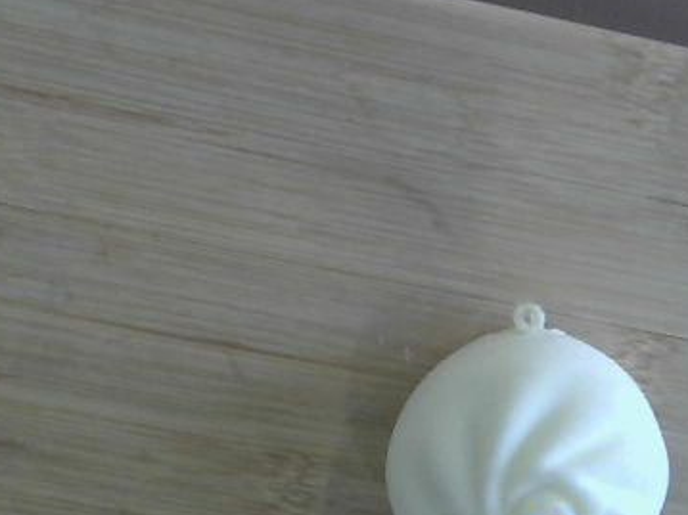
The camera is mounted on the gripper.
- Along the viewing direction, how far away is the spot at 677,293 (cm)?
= 20.4
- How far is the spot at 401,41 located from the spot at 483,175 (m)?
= 0.035
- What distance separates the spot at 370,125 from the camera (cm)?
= 19.5
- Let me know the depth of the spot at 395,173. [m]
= 0.197
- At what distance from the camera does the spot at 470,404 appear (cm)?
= 18.4
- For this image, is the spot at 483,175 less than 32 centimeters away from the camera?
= Yes
